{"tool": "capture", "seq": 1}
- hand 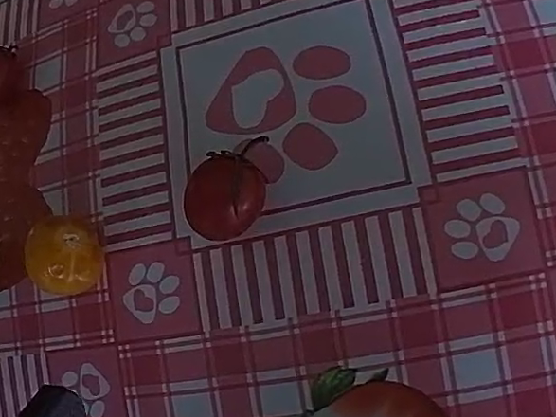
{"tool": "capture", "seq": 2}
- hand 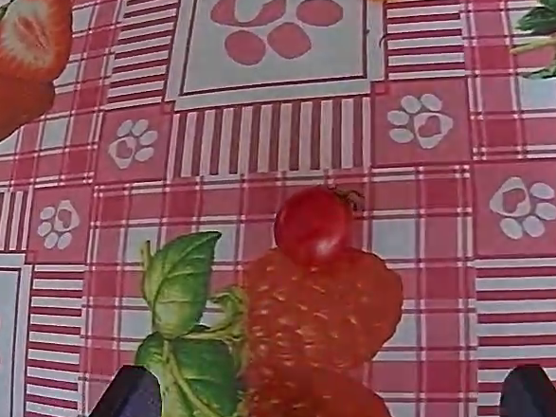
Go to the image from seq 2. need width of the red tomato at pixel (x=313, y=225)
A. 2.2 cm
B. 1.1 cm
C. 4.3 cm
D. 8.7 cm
A. 2.2 cm

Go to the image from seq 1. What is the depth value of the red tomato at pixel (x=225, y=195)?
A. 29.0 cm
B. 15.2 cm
B. 15.2 cm

